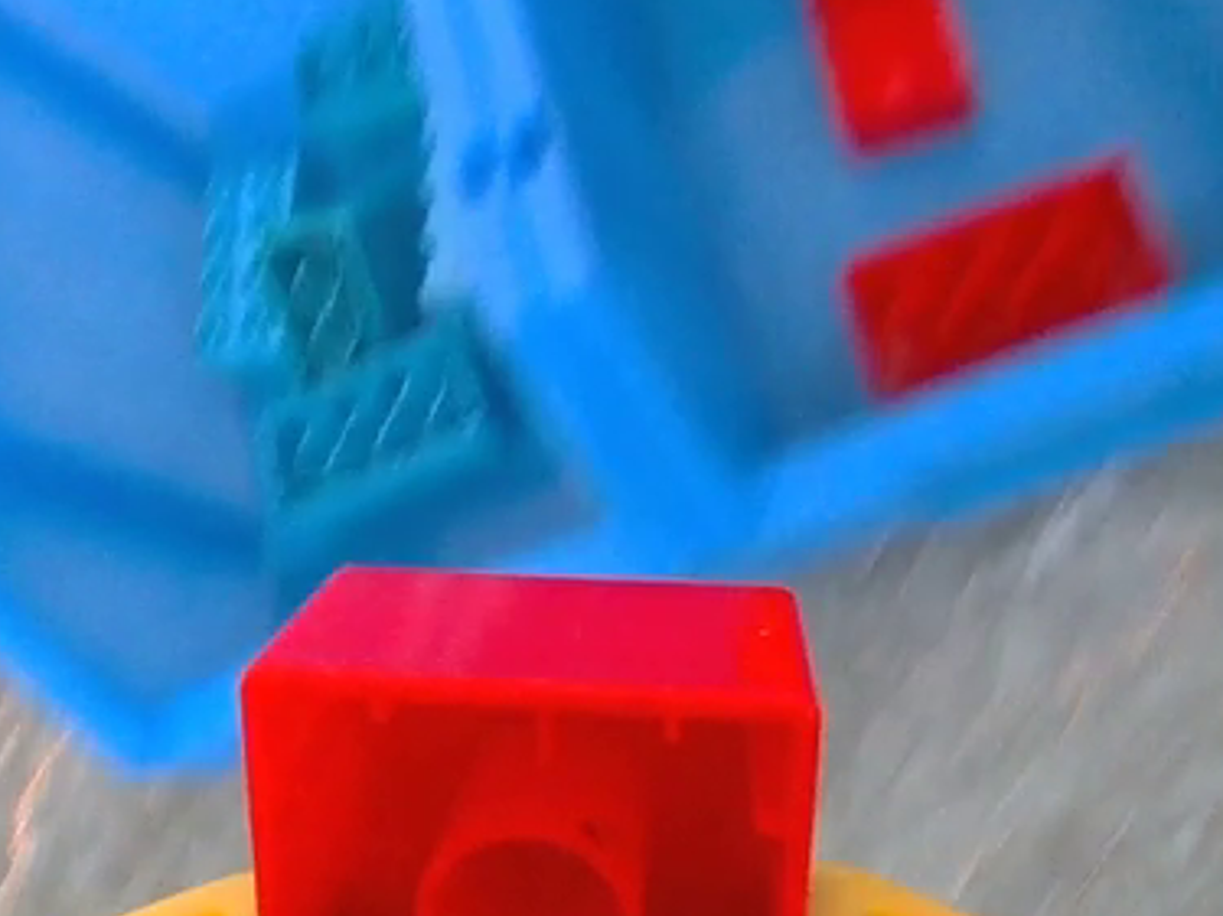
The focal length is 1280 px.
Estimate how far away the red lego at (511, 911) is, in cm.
7.1
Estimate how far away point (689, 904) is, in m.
0.070
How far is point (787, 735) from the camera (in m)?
0.068
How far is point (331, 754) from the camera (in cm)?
7.0
